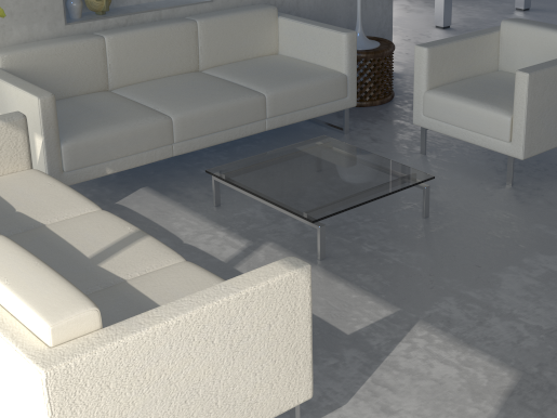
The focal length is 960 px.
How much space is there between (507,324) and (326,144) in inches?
62.3

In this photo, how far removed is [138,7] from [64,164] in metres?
1.46

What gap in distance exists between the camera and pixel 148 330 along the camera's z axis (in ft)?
7.89

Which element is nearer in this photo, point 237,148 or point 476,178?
point 476,178

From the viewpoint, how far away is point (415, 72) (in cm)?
498

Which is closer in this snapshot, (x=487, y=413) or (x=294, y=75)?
(x=487, y=413)

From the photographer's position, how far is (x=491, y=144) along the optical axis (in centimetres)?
470

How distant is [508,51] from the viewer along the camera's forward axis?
519cm

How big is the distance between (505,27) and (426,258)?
5.86 ft

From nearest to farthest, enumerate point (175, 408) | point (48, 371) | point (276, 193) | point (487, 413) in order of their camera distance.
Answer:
point (48, 371), point (175, 408), point (487, 413), point (276, 193)

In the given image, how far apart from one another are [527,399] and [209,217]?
1.86 m

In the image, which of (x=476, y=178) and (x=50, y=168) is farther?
(x=476, y=178)

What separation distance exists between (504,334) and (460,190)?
1.34m

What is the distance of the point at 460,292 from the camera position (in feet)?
12.2

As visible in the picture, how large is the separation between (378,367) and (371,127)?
2514 millimetres

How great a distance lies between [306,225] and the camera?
14.2 feet

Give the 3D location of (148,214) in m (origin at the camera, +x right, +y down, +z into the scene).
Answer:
(-0.59, 0.02, 4.50)

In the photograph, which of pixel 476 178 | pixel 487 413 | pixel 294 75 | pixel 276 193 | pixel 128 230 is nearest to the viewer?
pixel 487 413

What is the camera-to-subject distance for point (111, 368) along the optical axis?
2366 millimetres

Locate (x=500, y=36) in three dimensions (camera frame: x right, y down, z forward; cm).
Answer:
(123, -96, 521)

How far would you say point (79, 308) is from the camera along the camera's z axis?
2.38m

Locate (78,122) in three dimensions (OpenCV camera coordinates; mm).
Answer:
(-931, -405, 4552)

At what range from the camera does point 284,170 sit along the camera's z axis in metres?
4.45
